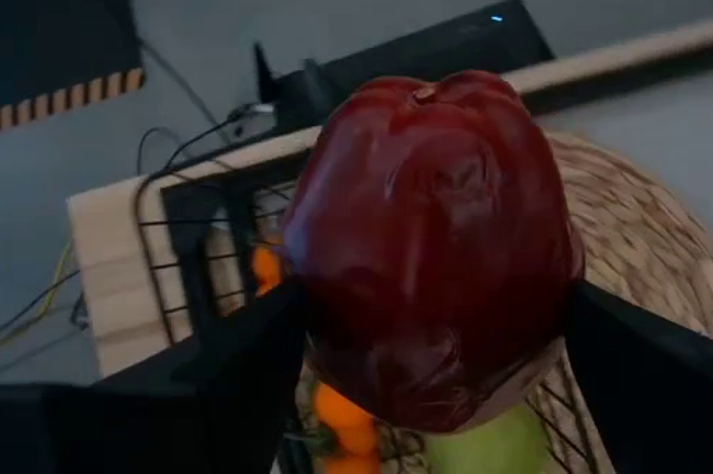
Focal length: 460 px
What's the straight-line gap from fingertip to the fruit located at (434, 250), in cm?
2.6 cm
